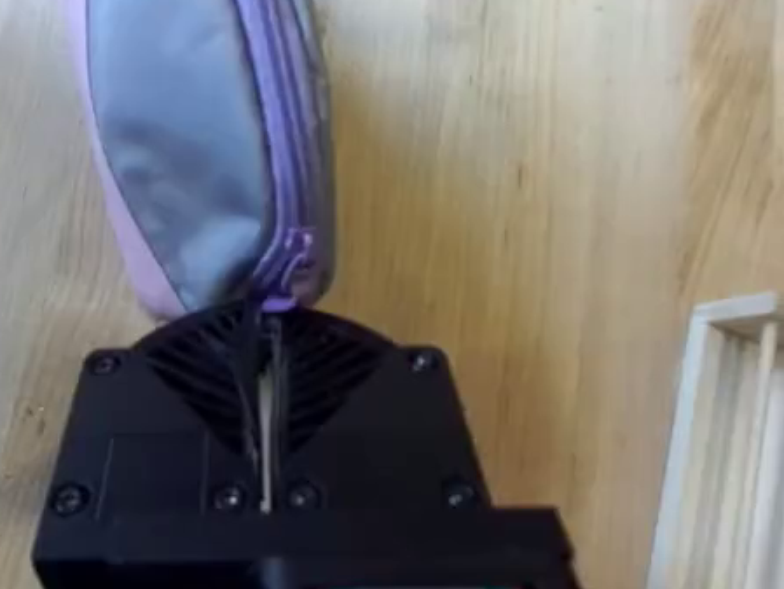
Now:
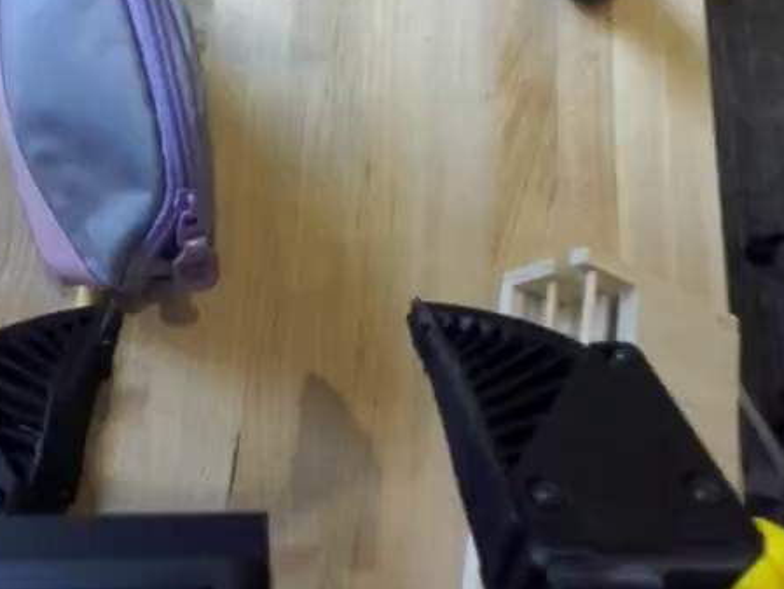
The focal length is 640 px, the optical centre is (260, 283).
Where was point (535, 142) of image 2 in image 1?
[741, 134]
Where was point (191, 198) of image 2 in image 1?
[307, 238]
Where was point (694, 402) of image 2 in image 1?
out of view
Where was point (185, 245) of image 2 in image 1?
[295, 291]
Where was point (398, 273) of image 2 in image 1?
[556, 307]
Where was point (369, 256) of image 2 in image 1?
[519, 281]
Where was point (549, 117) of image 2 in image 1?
[761, 102]
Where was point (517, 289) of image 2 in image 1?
[714, 326]
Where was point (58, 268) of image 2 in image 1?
[149, 301]
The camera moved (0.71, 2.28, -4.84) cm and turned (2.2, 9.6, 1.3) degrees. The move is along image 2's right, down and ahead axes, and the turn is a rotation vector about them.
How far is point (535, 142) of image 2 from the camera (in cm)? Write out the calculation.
Same point in image 1: (741, 134)
Lens distortion: small
Without the rotation = (741, 134) rotated by (-2.2, -9.6, -1.3) degrees = (585, 165)
Shift in x = 585 - 535 = 50 px
Pixels from centre = 585 - 260 = 325 px
Depth = (focal length * move right - pixels from centre * move ahead) / shift = (640 * 0.71 - 325 * (-4.84)) / 50 = (454.4 - (-1573)) / 50 = 2027.4 / 50 = 40.5 cm
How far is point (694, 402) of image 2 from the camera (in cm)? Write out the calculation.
Same point in image 1: out of view, so can't triangulate
Depth ~ 32.3 cm
